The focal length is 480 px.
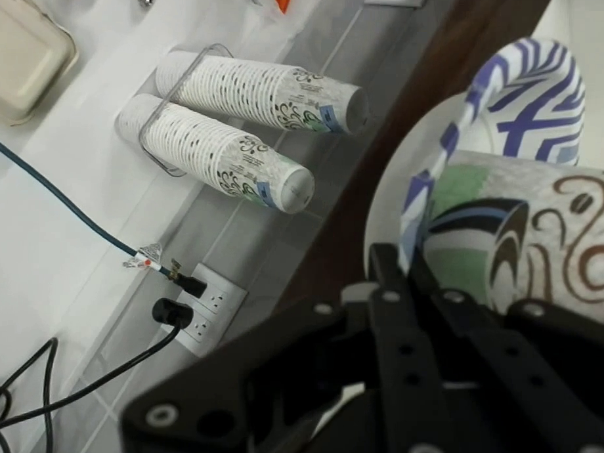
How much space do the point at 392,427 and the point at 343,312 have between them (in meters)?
0.048

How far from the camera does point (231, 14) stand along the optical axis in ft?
2.934

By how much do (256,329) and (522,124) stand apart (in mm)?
166

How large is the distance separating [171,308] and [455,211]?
58.9 cm

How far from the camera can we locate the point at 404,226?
0.147 m

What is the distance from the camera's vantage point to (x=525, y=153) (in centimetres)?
22.3

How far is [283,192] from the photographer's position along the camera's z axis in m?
0.585

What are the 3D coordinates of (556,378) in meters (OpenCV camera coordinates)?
(0.047, 0.028, 0.089)

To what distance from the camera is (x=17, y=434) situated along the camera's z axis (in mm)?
769

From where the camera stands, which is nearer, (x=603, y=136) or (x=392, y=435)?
(x=392, y=435)

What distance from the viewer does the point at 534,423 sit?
7.6cm

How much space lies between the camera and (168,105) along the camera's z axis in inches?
29.45

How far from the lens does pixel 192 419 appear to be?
0.085m

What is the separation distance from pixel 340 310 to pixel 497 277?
63mm

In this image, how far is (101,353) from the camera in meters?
0.790

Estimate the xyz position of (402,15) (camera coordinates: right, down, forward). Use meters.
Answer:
(0.165, -0.348, 0.793)

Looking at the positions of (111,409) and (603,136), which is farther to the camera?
(111,409)

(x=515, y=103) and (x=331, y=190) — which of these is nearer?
(x=515, y=103)

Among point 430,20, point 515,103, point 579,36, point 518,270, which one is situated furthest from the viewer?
point 430,20

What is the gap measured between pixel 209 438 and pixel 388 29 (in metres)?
0.811

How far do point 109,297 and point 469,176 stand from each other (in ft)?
2.545

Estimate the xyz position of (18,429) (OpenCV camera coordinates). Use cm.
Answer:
(-45.1, 32.4, 77.0)

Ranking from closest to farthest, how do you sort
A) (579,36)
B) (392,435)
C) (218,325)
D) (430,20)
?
(392,435)
(579,36)
(218,325)
(430,20)
